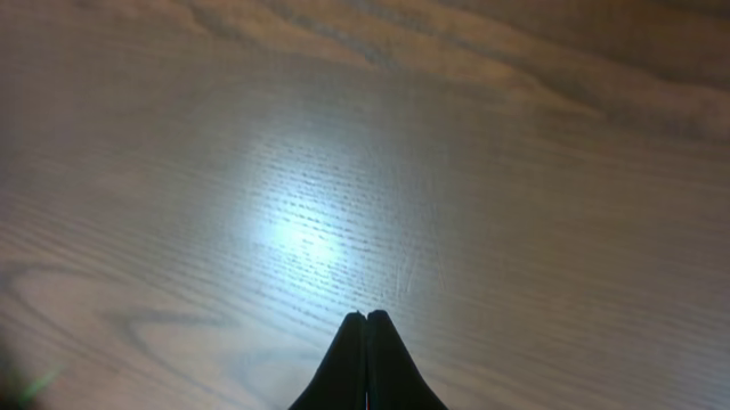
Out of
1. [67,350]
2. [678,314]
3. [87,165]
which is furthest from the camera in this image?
[67,350]

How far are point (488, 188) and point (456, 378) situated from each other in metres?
0.123

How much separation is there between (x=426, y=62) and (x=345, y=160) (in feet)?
0.211

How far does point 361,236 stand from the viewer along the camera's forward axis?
21.3 centimetres

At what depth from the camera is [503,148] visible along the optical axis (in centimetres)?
18.1

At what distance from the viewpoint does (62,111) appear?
0.233m

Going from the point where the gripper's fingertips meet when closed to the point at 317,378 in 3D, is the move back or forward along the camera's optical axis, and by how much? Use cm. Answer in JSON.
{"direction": "back", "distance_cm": 3.3}

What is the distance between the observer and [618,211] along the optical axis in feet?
0.584

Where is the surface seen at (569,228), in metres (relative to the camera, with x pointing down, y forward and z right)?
(0.013, 0.186, 0.105)

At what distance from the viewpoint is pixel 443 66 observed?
0.176m

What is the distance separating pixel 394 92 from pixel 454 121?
33mm

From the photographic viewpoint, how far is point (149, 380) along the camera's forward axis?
0.972 ft

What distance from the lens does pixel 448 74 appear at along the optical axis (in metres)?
0.176

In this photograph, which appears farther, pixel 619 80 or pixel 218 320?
pixel 218 320

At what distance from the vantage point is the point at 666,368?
197mm

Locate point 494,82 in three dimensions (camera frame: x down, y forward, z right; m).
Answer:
(-0.057, 0.173, 0.062)

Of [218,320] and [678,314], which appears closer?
[678,314]

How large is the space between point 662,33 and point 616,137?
44 mm

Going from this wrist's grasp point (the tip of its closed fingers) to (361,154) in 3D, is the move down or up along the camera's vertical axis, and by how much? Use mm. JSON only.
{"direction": "up", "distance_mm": 61}

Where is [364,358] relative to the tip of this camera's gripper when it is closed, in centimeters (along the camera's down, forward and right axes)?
(-0.4, -2.1, 0.1)

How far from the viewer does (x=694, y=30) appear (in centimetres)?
15.0

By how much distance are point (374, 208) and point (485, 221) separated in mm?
59

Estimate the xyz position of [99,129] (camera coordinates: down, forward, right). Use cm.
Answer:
(-4.7, 23.1, -16.5)

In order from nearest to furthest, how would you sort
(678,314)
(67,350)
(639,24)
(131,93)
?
(639,24)
(678,314)
(131,93)
(67,350)

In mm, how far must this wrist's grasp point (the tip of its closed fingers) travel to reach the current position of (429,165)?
116

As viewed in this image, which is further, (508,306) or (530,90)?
(508,306)

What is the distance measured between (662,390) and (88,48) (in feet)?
1.240
